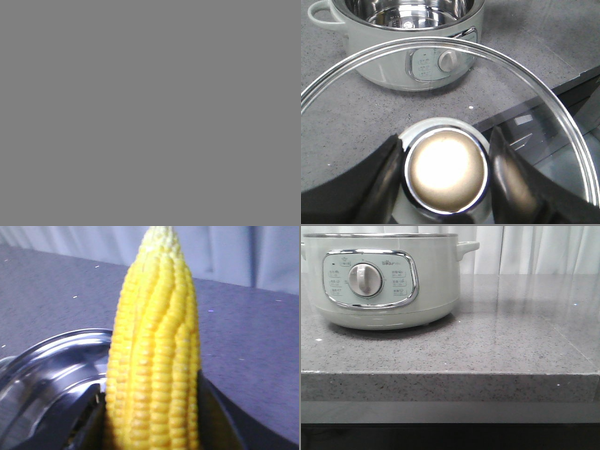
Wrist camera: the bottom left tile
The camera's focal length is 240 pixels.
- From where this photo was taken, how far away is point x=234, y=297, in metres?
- 0.526 m
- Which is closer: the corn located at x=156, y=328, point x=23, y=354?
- The corn located at x=156, y=328
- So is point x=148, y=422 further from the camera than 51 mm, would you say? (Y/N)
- Y
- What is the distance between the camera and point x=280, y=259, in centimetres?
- 47.3 cm
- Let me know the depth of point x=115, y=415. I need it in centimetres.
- 9.2 cm
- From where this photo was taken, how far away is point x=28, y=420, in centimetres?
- 31.2 cm
